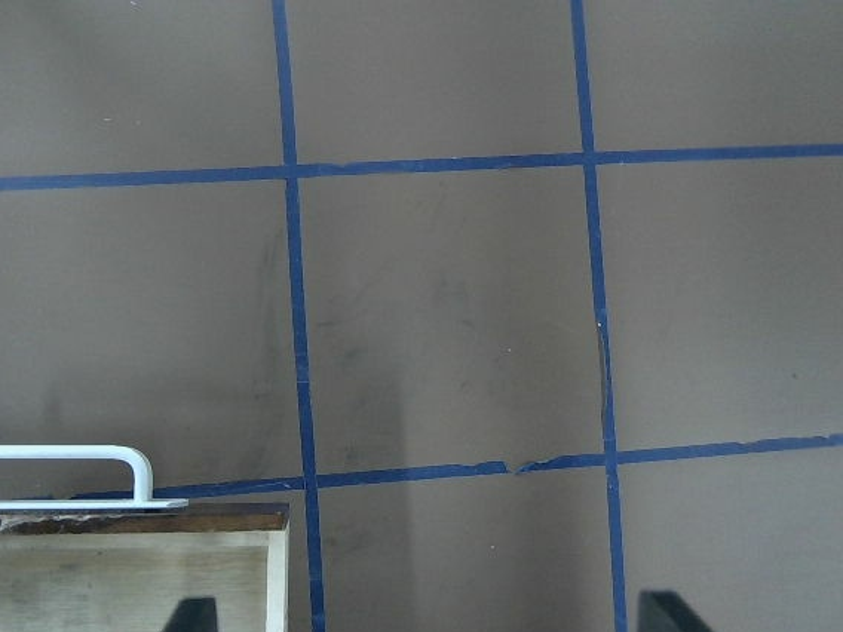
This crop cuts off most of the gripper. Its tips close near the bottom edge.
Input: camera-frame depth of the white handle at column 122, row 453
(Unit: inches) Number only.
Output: 14.7
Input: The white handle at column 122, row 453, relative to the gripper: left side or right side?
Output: left
